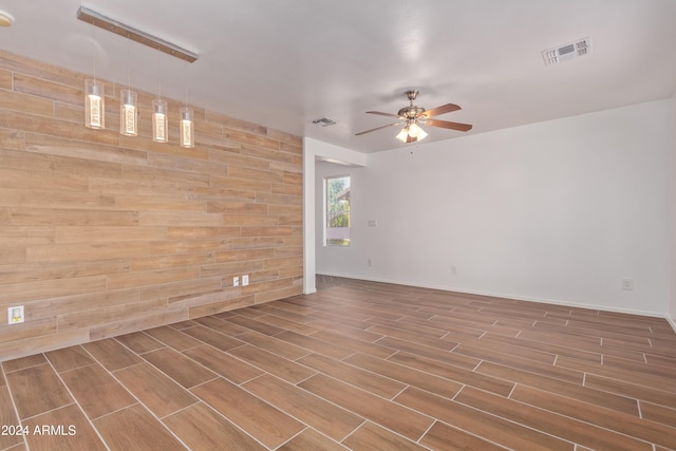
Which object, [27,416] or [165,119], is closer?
[27,416]

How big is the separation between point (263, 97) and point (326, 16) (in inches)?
61.4

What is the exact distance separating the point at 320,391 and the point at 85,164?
281 centimetres

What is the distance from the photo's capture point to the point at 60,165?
2846mm

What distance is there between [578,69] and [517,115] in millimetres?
1298

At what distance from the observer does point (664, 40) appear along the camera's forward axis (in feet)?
8.14

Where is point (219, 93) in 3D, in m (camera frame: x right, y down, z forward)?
(-1.23, -1.36, 3.45)

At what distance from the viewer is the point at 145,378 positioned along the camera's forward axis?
2.28 metres

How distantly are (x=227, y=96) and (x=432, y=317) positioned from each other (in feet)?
10.9

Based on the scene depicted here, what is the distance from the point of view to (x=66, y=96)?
9.46 feet

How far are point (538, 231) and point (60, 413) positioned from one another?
5.20 metres

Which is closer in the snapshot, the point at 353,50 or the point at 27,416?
the point at 27,416

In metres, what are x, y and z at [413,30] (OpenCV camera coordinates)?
(0.53, -1.37, 2.34)

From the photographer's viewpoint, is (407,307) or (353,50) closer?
(353,50)

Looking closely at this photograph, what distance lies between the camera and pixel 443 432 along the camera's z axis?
1706 mm

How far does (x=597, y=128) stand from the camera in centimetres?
416

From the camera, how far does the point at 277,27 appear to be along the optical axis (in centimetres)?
230

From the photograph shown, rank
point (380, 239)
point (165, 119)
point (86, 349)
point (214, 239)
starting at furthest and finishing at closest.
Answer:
point (380, 239) → point (214, 239) → point (86, 349) → point (165, 119)

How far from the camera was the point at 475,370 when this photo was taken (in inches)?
95.7

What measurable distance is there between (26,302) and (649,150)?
641cm

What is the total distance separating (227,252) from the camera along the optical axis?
13.6 ft

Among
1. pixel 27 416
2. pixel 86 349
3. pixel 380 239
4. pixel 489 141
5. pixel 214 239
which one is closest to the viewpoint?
pixel 27 416

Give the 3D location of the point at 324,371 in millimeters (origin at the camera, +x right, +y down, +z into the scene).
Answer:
(-96, 1058, 2420)
